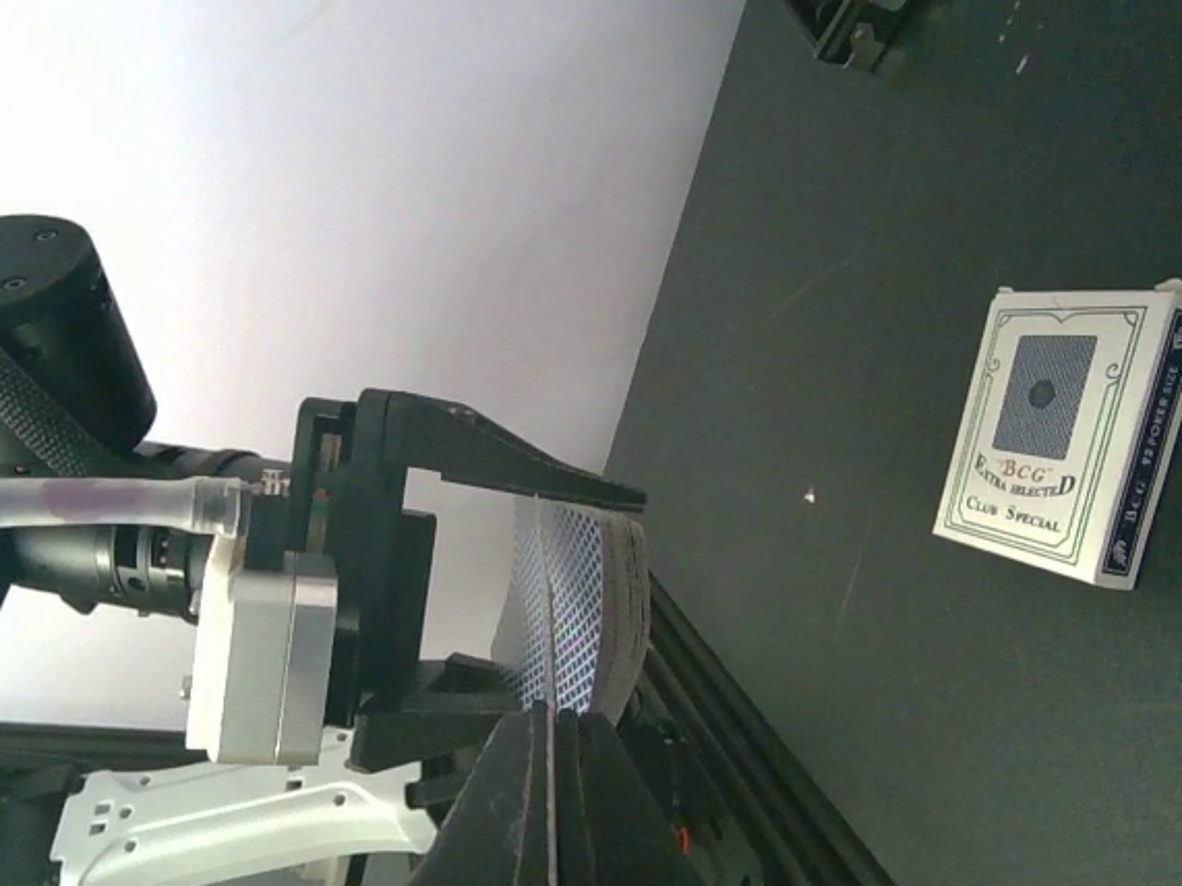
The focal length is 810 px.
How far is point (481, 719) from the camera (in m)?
0.24
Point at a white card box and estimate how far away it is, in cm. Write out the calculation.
Location: (1081, 386)
Edges: (1029, 563), (1106, 292)
Span in pixels = √((1106 - 1029)² + (563 - 292)²) = 282 px
Actual span ≈ 8.8 cm
Distance = focal length × actual span / span in pixels = 810 × 8.8 / 282 = 25.3 cm
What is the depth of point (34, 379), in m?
0.22
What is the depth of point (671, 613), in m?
0.51
